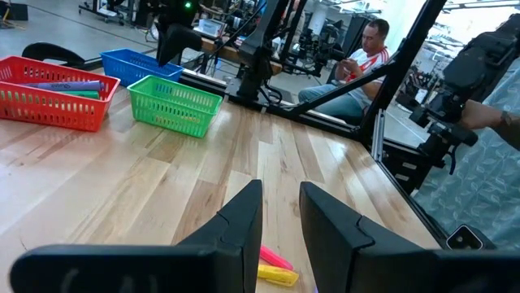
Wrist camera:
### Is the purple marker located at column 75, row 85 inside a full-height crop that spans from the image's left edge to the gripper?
yes

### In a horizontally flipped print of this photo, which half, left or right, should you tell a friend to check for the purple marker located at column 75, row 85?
right

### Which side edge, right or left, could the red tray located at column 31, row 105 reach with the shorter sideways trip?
left

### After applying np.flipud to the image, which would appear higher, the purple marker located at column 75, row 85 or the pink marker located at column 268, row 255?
the pink marker

